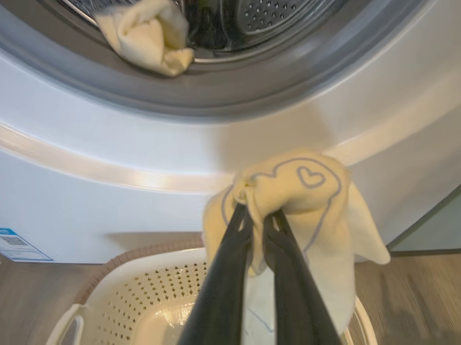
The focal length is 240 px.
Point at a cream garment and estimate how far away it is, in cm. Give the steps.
Position in the image: (143, 27)
Endpoints: (112, 47), (187, 32)
Size in the image = sqrt((187 - 112)^2 + (47 - 32)^2) = 76 px
Actual size: about 6.2 cm
Distance = focal length * actual size / size in the image = 240 * 6.2 / 76 = 19.6 cm
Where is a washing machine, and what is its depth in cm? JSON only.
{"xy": [397, 84], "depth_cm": 18.0}
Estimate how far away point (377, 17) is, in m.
0.148
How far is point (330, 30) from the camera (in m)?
0.152
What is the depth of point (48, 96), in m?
0.169
